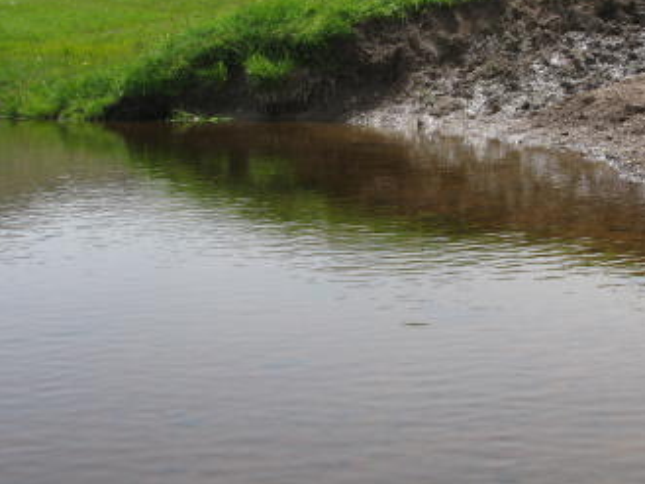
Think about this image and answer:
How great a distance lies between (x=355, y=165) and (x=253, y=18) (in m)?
12.4

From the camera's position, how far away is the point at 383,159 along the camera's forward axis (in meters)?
21.6

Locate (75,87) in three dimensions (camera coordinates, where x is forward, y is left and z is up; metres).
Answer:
(34.54, 8.56, 5.39)

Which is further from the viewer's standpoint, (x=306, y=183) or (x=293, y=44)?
(x=293, y=44)

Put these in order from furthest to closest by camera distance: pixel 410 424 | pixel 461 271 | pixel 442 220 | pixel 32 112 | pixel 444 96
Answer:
pixel 32 112 > pixel 444 96 > pixel 442 220 > pixel 461 271 > pixel 410 424

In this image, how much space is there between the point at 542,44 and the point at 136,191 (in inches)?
557

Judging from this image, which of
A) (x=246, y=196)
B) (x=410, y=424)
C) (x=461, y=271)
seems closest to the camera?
(x=410, y=424)

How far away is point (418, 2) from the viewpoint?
30176mm

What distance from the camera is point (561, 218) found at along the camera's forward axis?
48.8 feet

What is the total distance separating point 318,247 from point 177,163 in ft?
30.9

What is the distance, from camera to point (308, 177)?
19751 millimetres

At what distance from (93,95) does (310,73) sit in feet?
27.2

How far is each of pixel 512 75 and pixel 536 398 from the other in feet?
68.3

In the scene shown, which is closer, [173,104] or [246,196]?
[246,196]

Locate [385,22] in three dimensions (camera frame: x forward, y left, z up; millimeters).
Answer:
(30047, -1928, 6762)

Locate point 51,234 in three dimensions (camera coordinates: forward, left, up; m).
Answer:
(15.35, 4.13, 0.13)

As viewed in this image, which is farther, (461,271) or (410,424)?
(461,271)

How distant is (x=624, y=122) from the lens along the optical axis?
21887 mm

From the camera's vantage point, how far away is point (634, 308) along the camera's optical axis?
33.8 feet

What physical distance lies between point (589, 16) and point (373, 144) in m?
8.49

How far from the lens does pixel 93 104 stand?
1297 inches

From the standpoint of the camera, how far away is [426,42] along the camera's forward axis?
2946 cm

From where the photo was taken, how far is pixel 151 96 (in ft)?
106
